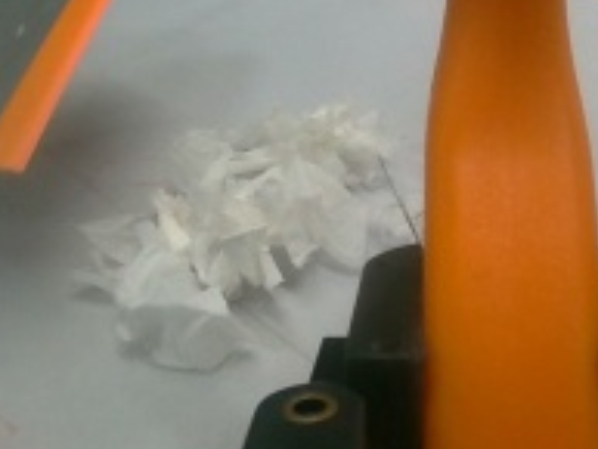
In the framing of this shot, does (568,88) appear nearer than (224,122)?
Yes

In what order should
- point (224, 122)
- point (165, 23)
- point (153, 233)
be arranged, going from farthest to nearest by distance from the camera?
point (165, 23) → point (224, 122) → point (153, 233)

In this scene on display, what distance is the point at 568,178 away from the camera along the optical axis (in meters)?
0.08

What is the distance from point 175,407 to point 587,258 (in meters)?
0.19

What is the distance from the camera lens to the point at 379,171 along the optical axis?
0.31 meters

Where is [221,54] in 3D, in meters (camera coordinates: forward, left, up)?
(0.452, 0.046, 0.108)

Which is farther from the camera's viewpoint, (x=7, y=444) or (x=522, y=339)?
(x=7, y=444)

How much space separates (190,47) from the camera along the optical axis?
470mm

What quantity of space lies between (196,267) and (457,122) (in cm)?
18.6

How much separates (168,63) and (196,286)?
9.50 inches

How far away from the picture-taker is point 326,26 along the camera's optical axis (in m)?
0.45

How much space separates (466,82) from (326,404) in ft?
0.16

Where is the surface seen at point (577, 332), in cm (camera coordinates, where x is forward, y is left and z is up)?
(7.4, -3.3, -1.3)

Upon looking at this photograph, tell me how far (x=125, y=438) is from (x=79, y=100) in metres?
0.26

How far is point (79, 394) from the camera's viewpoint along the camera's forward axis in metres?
0.26

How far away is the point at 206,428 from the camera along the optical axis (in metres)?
0.23

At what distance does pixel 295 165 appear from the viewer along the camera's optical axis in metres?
0.28

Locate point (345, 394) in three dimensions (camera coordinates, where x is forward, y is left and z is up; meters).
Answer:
(0.073, -0.005, -0.019)

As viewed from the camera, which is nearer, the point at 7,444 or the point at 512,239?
the point at 512,239

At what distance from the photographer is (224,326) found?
0.804ft

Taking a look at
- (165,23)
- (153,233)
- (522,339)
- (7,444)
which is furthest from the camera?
(165,23)

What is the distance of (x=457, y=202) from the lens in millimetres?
85

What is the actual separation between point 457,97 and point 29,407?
0.22 m
